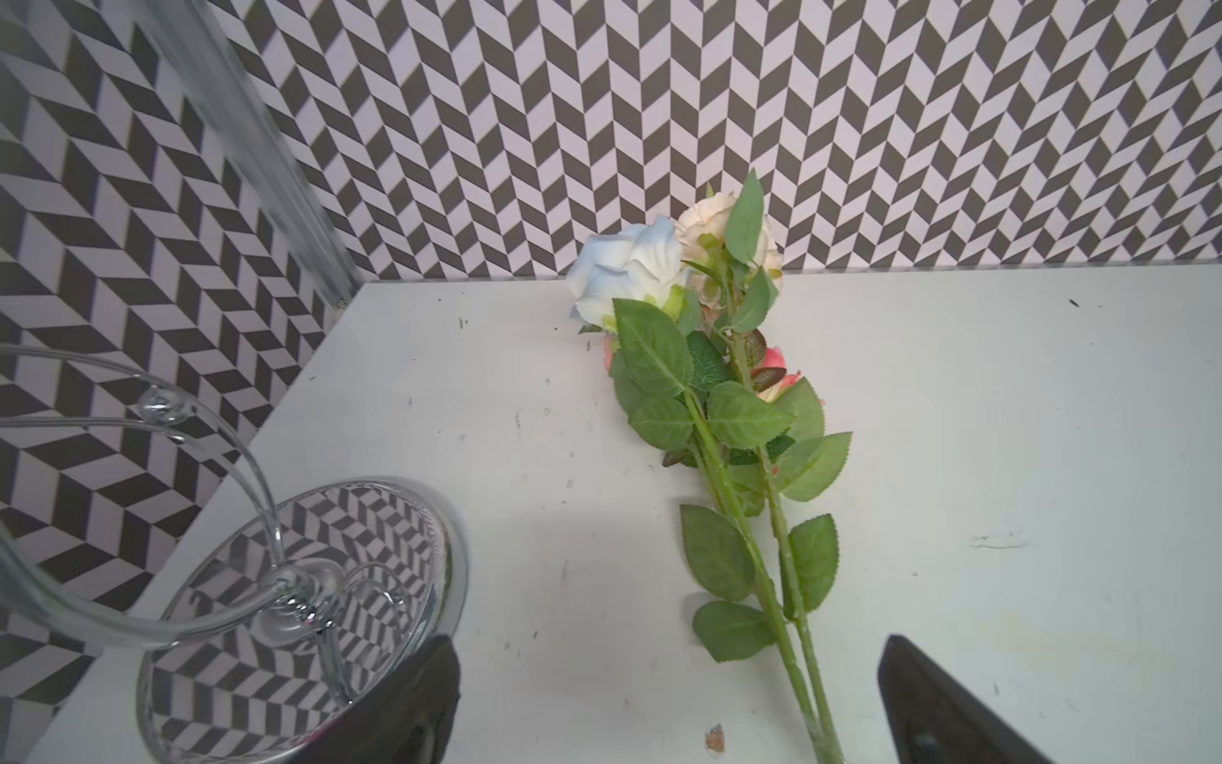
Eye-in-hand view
Now find how far the low leaf at (744,423) is from the green leaf at (732,627). Tell me briefly. Answer: About 10.0 cm, straight-line.
2 cm wide hole, the green leaf at (732,627) pass or not
(Y/N) Answer: N
Any idea how wide the low leaf at (744,423) is? Tell me briefly. Answer: Somewhere near 4.1 cm.
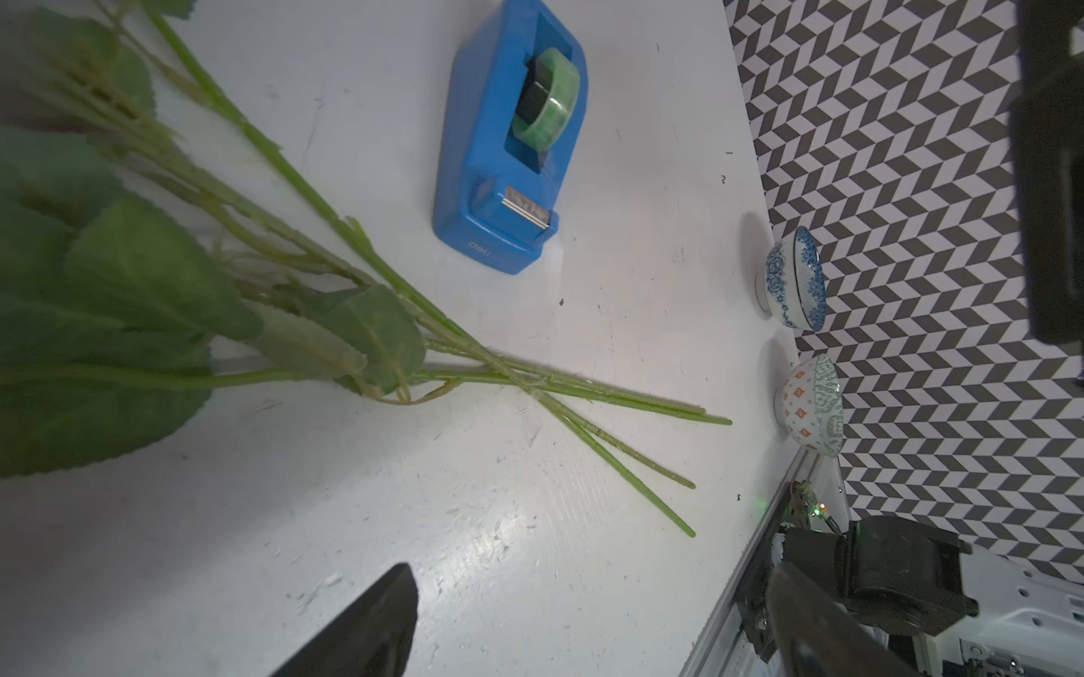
Now find how far the green roll at (551,88) is from the blue tape dispenser at (517,92). Tell me briefly. Answer: About 1.6 cm, straight-line.
Any idea how wide the green roll is? Tell me briefly. Answer: Somewhere near 2.4 cm.
